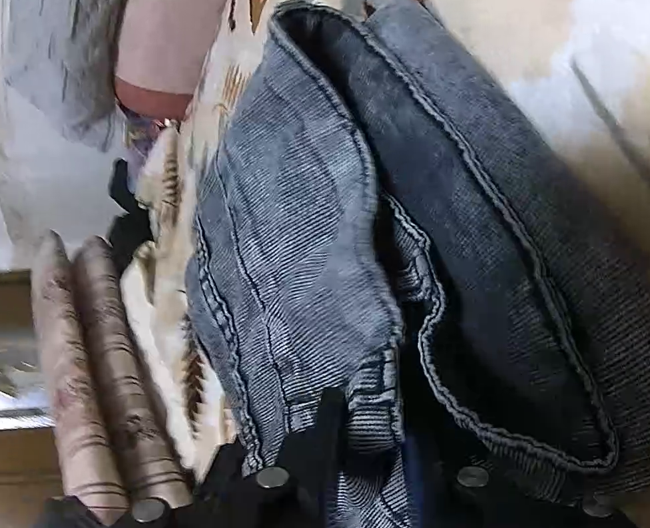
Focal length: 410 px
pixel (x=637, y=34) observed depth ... 6.5 cm
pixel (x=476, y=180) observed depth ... 9.9 cm
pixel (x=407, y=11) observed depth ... 12.6 cm
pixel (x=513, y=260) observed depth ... 9.0 cm
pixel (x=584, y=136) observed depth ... 8.5 cm
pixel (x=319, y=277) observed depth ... 12.7 cm
